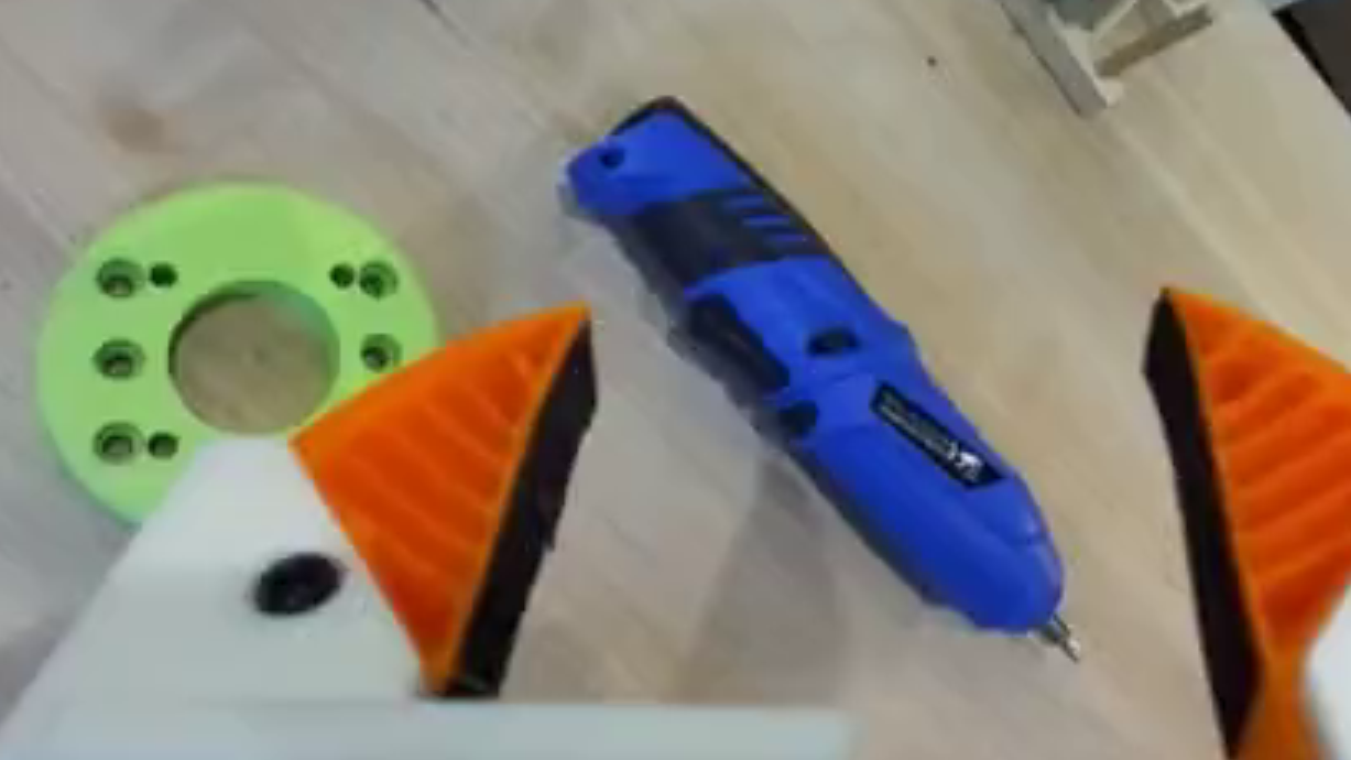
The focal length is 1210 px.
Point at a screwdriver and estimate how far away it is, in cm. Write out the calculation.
Location: (817, 361)
Edge pixels: (777, 444), (903, 327)
Span in pixels = sqrt((903 - 777)**2 + (444 - 327)**2) = 172 px
True span ~ 5.2 cm
Distance from the camera = focal length * true span / span in pixels = 1210 * 5.2 / 172 = 36.6 cm
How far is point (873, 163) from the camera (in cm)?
43.2
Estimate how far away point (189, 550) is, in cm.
12.3
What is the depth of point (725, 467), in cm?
37.3
